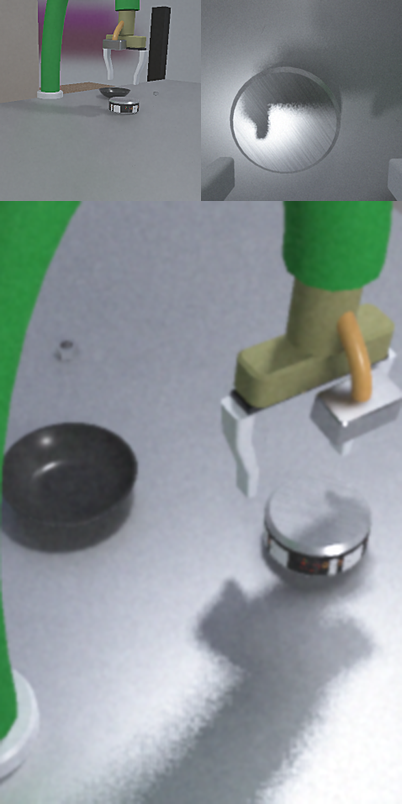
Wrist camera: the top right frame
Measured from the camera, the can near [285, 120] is 139 mm away.
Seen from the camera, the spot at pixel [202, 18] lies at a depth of 163 mm.
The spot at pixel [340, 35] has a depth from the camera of 163 mm.
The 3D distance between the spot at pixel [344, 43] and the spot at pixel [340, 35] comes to 7 mm.
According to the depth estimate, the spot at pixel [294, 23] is 162 mm from the camera.
